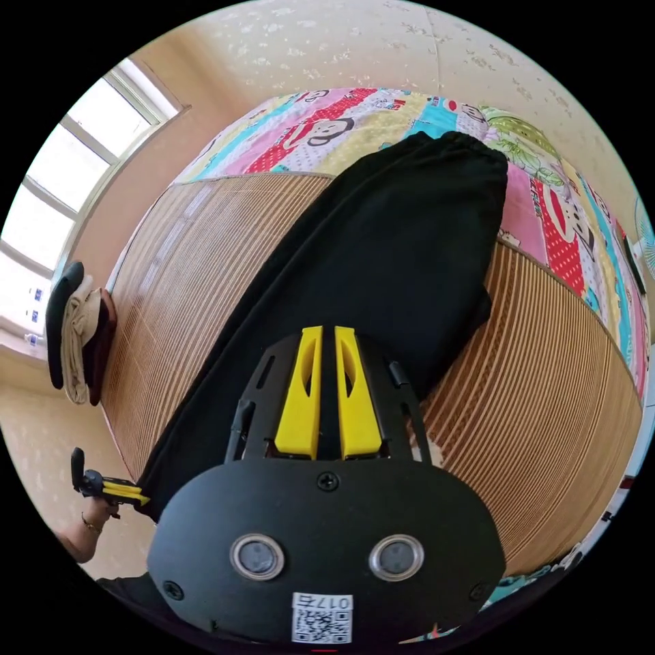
**Estimate how far point (322, 184) lies from the striped mat at (205, 259) in the physical scene.**
9.6in

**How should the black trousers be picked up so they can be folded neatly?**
Grip the waistband or hem edge

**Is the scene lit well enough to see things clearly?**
Yes, it's bright and clear

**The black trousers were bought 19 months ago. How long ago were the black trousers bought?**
The black trousers were bought 19 months ago.

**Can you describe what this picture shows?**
A fisheye view shows a black and yellow gripper over black trousers laid out on a bed, with a second gripper held in a hand at the left, a stack of folded clothes and a window.

